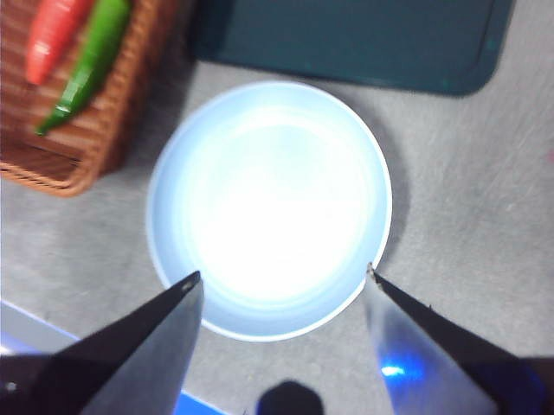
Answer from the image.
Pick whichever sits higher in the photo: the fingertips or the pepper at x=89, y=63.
the pepper at x=89, y=63
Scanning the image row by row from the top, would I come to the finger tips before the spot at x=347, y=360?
yes
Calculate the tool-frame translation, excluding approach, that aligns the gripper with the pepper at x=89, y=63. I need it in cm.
left 17.3 cm; up 6.5 cm
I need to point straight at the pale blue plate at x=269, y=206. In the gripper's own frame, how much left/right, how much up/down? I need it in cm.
left 1.1 cm; down 4.4 cm
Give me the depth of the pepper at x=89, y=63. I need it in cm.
35.0 cm
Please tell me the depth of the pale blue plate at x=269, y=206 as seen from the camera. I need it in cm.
32.2 cm
